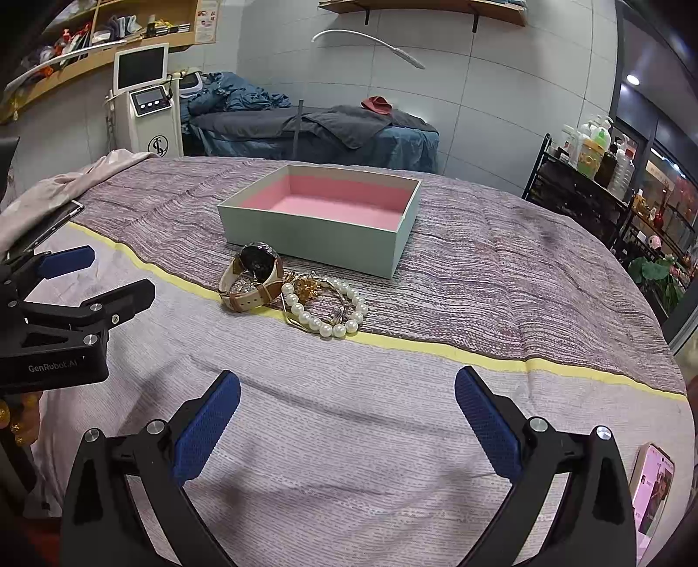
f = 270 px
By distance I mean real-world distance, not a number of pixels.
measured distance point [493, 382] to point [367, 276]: 140 mm
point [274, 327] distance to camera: 194 mm
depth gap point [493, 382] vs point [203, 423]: 84 mm
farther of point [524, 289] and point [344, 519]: point [524, 289]
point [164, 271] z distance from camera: 239 mm
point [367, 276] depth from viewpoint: 241 mm
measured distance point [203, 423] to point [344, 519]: 82 mm
